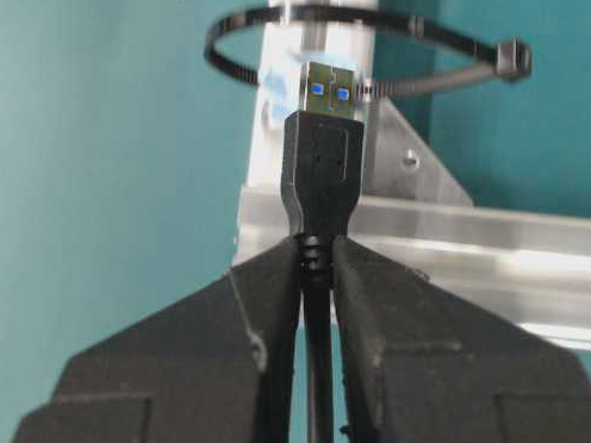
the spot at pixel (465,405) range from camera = 72 millimetres.
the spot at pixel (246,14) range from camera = 158 millimetres.
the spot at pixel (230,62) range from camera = 184 millimetres.
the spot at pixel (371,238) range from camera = 194 millimetres.
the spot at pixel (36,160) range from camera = 226 millimetres.
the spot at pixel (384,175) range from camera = 199 millimetres.
